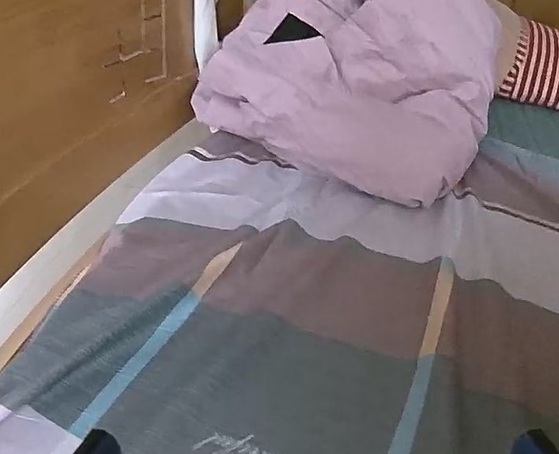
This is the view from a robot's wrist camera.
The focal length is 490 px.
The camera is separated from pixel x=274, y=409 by 30.9 cm.
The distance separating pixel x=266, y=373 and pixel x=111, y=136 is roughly 31.7 cm.
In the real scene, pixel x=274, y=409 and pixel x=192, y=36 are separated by 51.2 cm, point to point.
